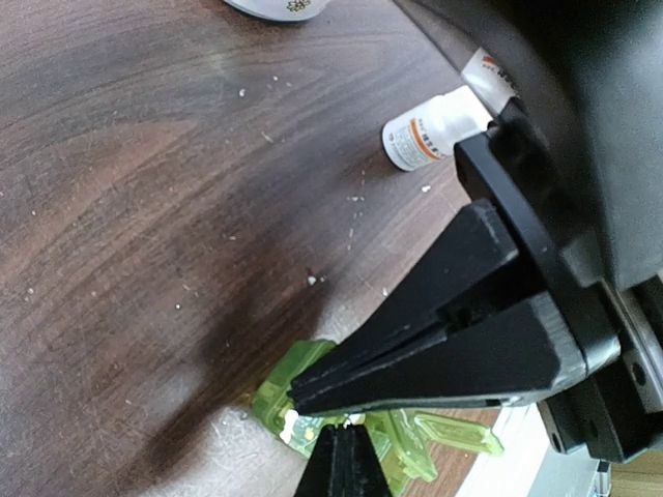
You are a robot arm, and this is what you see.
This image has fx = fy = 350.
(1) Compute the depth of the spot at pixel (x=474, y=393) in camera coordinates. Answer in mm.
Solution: 69 millimeters
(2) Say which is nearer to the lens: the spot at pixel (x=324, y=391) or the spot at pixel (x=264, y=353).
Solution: the spot at pixel (x=324, y=391)
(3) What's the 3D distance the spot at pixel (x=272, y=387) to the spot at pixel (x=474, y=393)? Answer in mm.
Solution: 74 millimeters
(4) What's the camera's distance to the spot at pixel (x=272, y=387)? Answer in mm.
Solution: 117 millimeters
